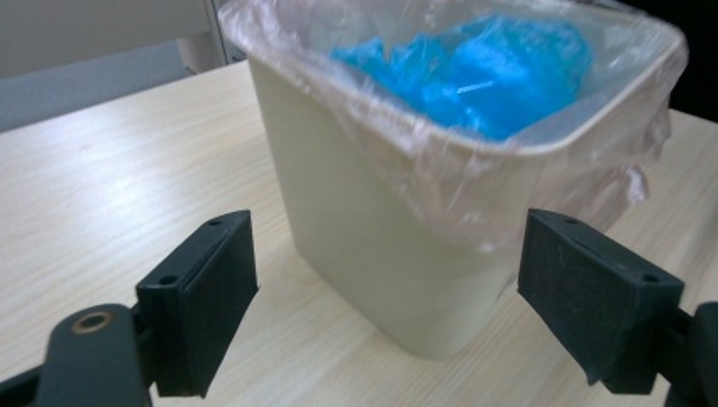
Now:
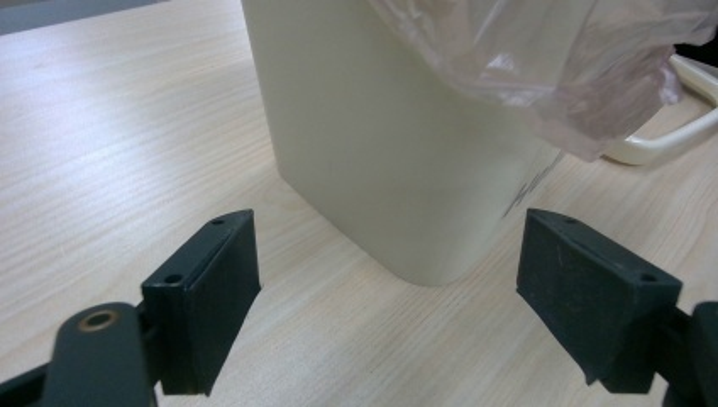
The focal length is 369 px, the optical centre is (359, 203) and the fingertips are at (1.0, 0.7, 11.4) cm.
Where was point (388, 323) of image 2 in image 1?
[396, 397]
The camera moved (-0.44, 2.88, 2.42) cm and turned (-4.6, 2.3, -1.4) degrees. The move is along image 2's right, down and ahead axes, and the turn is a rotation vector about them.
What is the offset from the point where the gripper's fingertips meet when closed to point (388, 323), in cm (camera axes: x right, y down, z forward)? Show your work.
In image 1: (396, 397)
Lens distortion: small
With the camera's turn undone = (396, 397) rotated by (4.6, -2.3, 1.4) degrees = (376, 361)
Shift in y = 361 - 323 = 38 px
Pixels from centre = 361 - 203 = 158 px
Depth = (focal length × move down - pixels from centre × move ahead) / shift = (369 × 2.88 - 158 × 2.42) / 38 = (1062.72 - 382.36) / 38 = 680.36 / 38 = 17.9 cm
Right of the camera = (x - centre x) × depth / focal length = (388 - 359) × 17.9 / 369 = 1.4 cm
Down from the camera = (y - centre y) × depth / focal length = (323 - 203) × 17.9 / 369 = 5.8 cm
From the fingertips = (right, down, depth) - fingertips = (1.4, 5.8, 17.9) - (1.0, 0.7, 11.4) = (0.4, 5.1, 6.5) cm
Between the fingers? no
